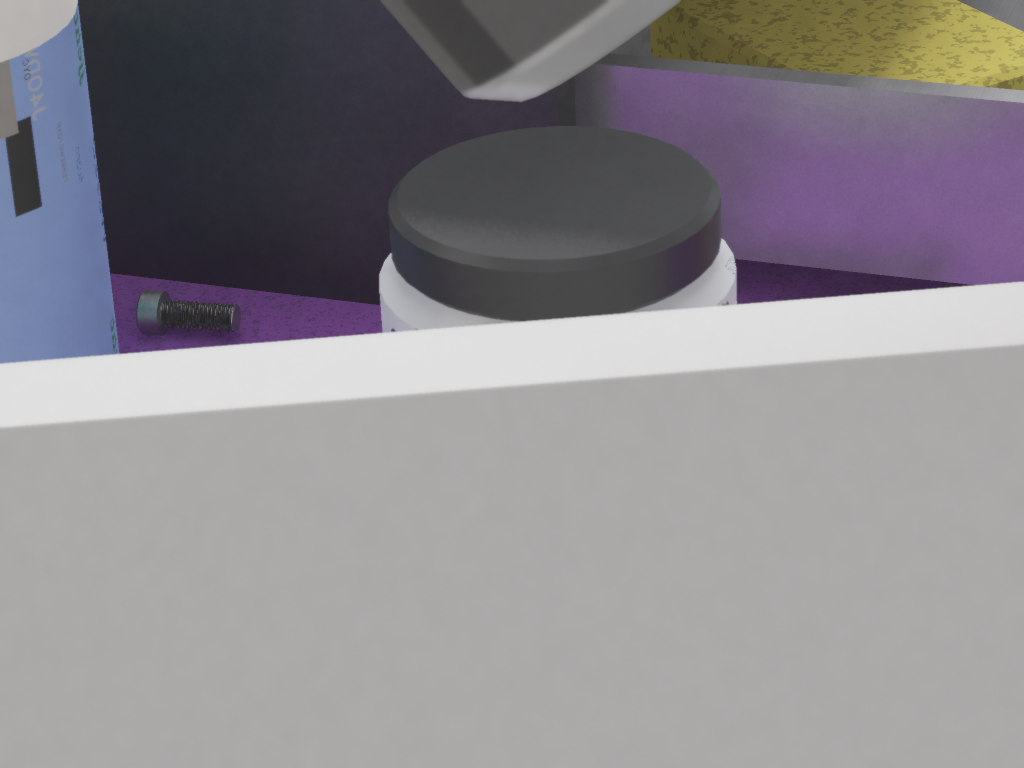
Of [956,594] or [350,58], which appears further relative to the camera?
[350,58]

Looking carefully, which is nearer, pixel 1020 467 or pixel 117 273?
pixel 1020 467

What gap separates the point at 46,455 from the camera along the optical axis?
467 millimetres

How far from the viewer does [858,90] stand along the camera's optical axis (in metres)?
0.847

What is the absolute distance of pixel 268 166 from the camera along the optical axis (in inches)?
35.07

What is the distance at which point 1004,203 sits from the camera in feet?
2.782

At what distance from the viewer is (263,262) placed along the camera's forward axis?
90.7 centimetres

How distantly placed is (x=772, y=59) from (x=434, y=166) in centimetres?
21.3

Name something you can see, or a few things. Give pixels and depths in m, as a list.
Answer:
- bolt (183,314): 0.883 m

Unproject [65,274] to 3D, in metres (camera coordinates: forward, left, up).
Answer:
(0.709, 0.099, 0.024)

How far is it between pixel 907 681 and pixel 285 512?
0.102 meters

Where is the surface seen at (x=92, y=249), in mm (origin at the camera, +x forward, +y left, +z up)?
(718, 94, 30)

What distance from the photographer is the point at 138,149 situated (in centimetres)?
90.3

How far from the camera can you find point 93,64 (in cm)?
89.4

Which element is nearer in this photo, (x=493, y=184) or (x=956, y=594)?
(x=956, y=594)

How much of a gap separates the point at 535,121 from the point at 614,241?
18.3 cm

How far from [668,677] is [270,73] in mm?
414

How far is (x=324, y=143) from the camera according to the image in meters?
0.881
